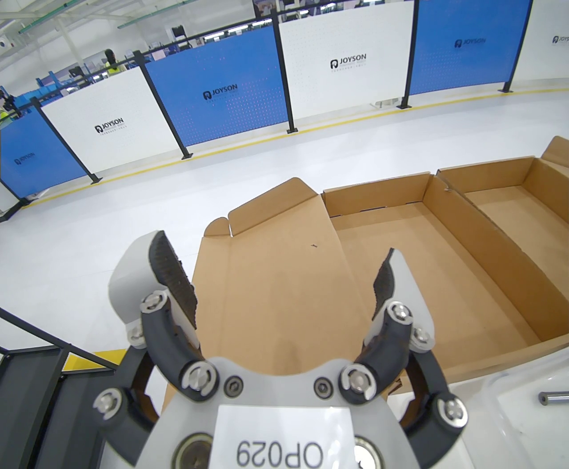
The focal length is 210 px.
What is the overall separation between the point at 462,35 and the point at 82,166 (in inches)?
185.49

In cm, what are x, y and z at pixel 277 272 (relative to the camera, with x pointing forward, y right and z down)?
(33.3, 0.2, 5.5)

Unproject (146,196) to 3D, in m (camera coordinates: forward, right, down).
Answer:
(2.146, -1.325, -0.429)

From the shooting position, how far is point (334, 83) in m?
2.410

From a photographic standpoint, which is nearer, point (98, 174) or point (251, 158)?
point (251, 158)

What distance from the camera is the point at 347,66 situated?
7.472 ft

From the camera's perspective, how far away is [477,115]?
2135mm

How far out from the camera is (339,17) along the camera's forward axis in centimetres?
195.7

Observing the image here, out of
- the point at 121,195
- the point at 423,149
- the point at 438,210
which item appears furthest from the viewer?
the point at 121,195

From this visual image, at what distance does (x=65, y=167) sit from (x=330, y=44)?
3.511 m

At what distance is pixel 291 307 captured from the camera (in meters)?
0.285

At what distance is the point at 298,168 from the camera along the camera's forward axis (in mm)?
2001

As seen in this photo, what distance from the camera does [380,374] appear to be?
6.3cm

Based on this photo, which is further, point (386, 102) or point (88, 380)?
point (386, 102)

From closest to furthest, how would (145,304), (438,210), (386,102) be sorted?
(145,304), (438,210), (386,102)

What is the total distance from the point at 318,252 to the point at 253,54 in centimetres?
273.8

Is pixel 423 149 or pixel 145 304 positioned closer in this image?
pixel 145 304

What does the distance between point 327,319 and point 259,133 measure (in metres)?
2.915

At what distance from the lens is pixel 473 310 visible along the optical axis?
270 mm

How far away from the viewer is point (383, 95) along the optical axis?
250.6 centimetres

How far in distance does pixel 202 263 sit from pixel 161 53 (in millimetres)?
2935

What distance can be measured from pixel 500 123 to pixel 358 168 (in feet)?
5.457

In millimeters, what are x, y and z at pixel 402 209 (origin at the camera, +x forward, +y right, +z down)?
(424, 256, -57)
